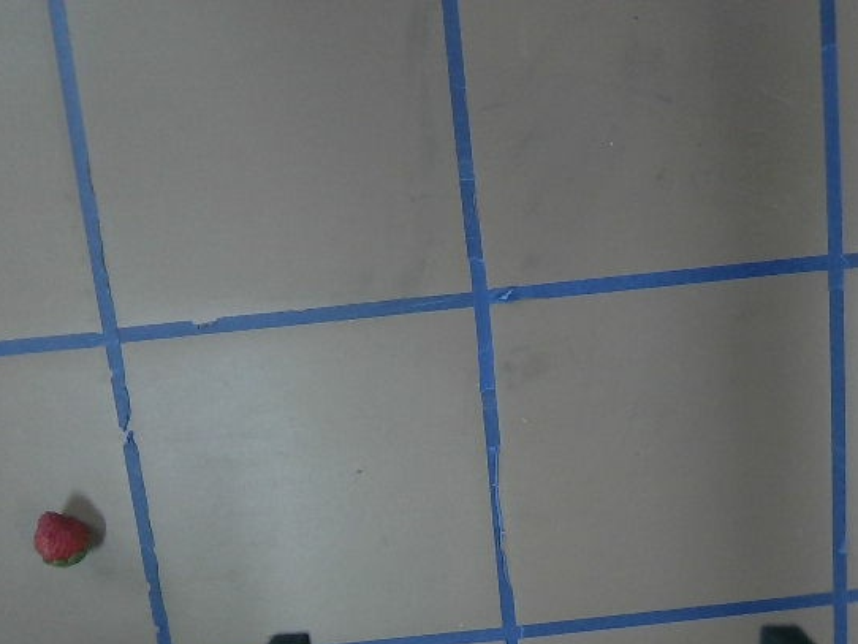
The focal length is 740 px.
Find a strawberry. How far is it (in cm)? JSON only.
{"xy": [64, 538], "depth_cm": 47.7}
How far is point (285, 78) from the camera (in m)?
0.457
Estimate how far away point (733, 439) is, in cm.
50.4
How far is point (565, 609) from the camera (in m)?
0.522
